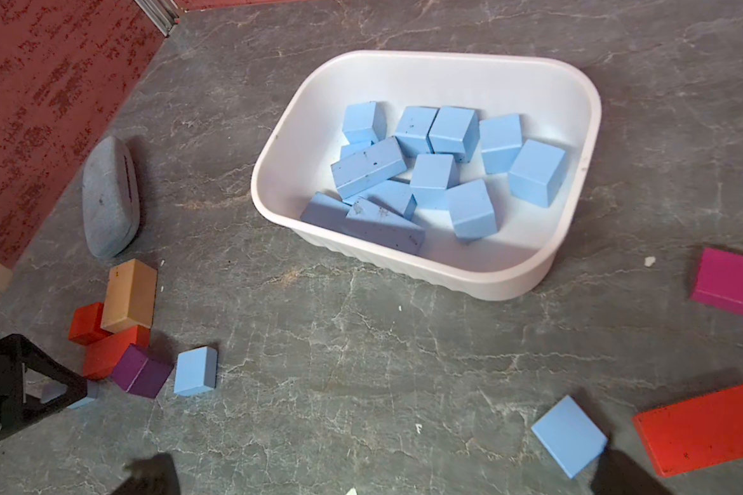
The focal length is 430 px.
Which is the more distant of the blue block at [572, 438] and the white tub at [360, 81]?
The white tub.
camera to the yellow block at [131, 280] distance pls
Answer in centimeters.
39.6 cm.
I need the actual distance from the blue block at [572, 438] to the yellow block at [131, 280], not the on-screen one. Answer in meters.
0.379 m.
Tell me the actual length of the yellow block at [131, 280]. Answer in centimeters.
6.2 cm.
